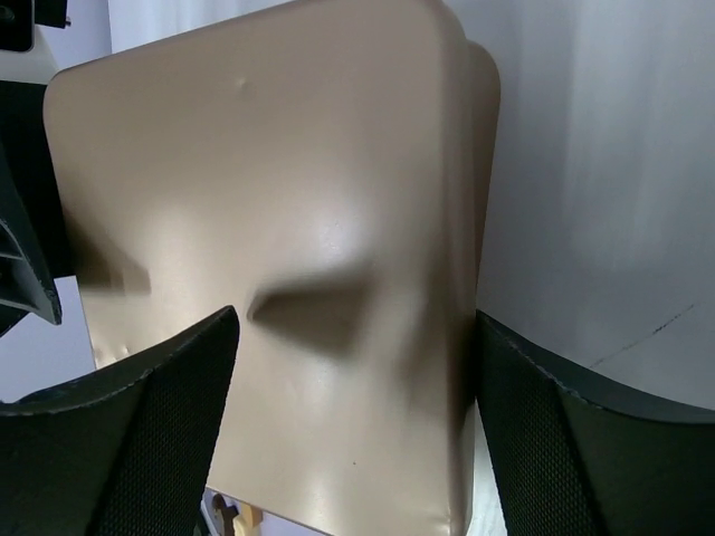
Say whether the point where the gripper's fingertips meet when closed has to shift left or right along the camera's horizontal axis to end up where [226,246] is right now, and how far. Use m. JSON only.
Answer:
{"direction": "left", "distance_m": 0.044}

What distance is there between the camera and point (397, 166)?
115mm

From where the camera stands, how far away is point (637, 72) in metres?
0.12

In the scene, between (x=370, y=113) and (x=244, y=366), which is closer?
(x=370, y=113)

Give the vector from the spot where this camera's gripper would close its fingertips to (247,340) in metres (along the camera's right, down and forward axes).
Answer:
(-0.038, 0.008, 0.009)

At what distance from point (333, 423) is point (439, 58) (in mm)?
114

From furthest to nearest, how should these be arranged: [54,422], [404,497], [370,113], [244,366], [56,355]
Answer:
1. [56,355]
2. [244,366]
3. [404,497]
4. [370,113]
5. [54,422]

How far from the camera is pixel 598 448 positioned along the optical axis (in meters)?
0.07

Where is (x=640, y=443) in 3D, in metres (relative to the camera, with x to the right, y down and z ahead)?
(0.040, 0.025, 0.061)

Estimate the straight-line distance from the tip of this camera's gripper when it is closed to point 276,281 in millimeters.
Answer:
28

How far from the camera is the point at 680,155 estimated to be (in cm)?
11.1

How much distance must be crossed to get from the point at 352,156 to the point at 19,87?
193 mm

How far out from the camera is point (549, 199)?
14.0 centimetres

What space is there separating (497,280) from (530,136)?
5.1cm

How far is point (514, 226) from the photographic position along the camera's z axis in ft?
0.50

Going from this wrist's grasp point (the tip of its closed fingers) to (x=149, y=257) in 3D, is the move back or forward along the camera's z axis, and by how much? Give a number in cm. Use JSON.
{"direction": "forward", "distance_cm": 2.7}

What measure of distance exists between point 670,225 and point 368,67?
0.295ft

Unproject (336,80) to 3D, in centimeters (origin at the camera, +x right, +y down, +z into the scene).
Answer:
(-0.6, -5.1, 11.8)

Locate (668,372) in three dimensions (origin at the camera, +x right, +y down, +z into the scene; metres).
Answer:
(0.085, 0.029, 0.119)

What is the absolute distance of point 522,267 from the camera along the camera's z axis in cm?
15.1

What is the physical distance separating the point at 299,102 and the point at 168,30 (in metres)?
0.39

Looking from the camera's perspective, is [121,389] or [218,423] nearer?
[121,389]

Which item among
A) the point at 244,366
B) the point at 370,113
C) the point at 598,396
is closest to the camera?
the point at 598,396

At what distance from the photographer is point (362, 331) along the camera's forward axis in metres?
0.13

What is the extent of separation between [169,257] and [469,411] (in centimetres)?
12.4

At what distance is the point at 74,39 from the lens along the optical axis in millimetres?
633
